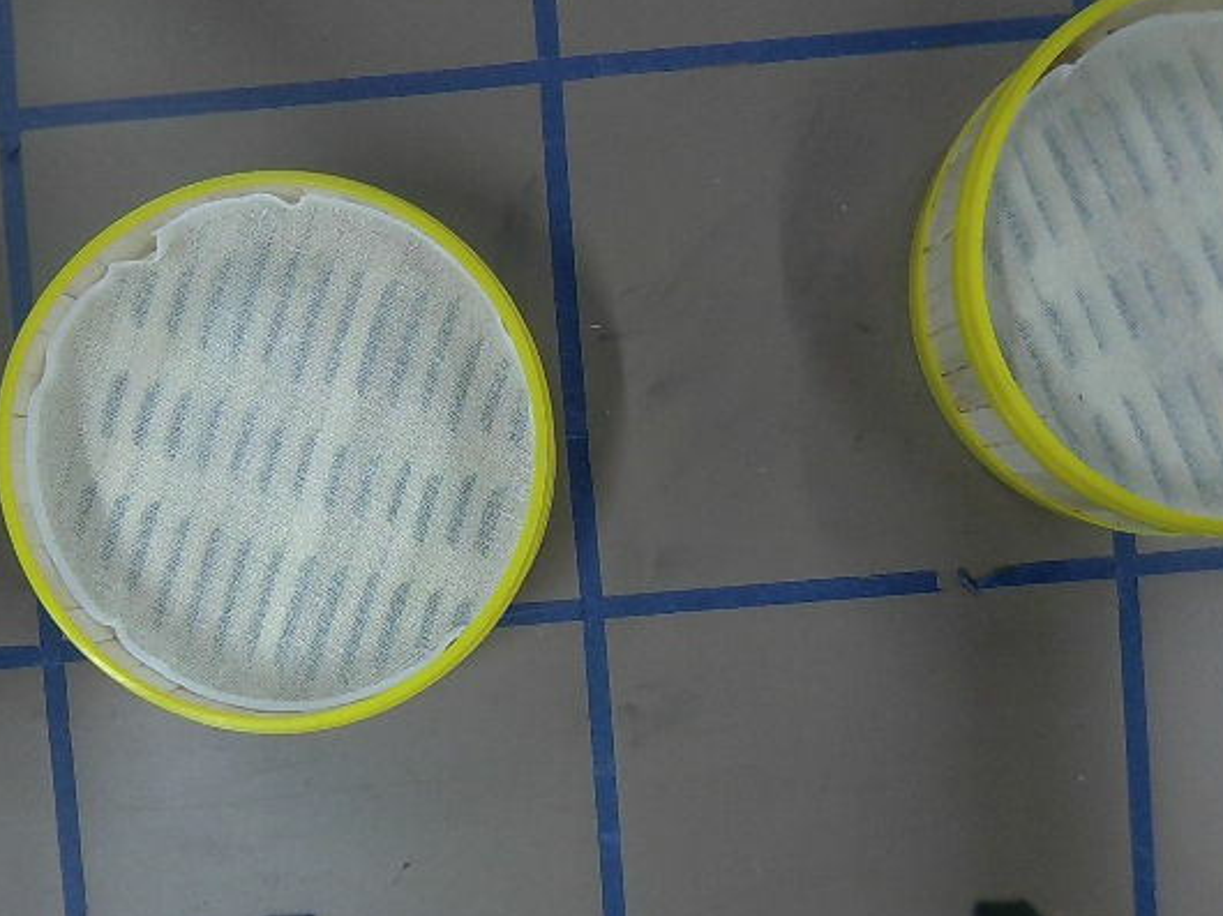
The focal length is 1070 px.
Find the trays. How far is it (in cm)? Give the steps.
Position in the image: (280, 448)
Opposite edges: (43, 606), (508, 296)
Size in the image = √((508 - 43)² + (606 - 296)²) = 559 px
True size ≈ 21.7 cm
Distance = focal length × true size / size in the image = 1070 × 21.7 / 559 = 41.5 cm
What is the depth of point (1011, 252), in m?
0.449
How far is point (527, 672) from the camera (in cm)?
47.7
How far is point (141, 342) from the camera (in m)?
0.432
